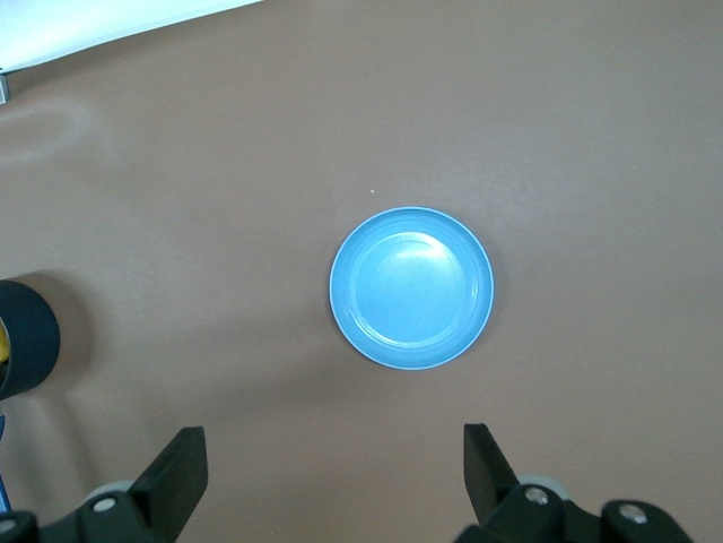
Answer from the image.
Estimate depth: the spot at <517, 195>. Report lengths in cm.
Maybe 53.1 centimetres.
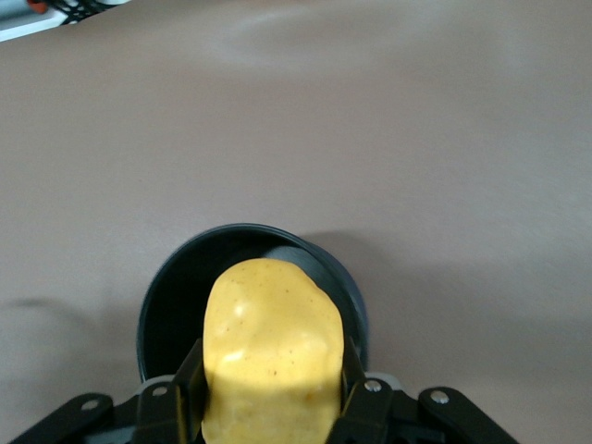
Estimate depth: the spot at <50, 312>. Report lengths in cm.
Maybe 39.8 centimetres.
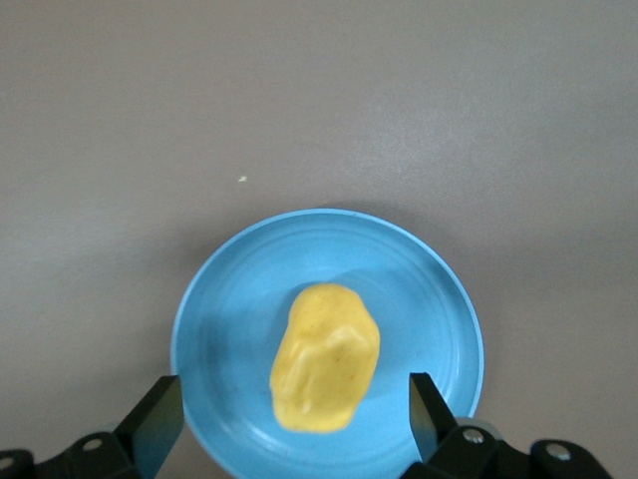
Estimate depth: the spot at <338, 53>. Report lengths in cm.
Maybe 24.1 centimetres.
